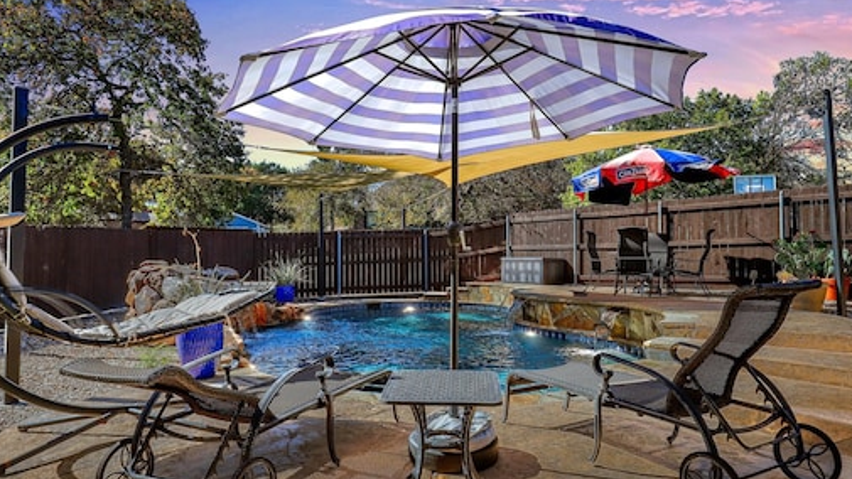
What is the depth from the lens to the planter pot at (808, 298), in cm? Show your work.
Edge pixels: (792, 300), (825, 300)
Actual span across the line of sight ≈ 31.3 cm
Span in pixels = 825 - 792 = 33 px
Focal length ≈ 540 px
Distance from the camera = focal length × actual span / span in pixels = 540 × 31.3 / 33 = 512.2 cm
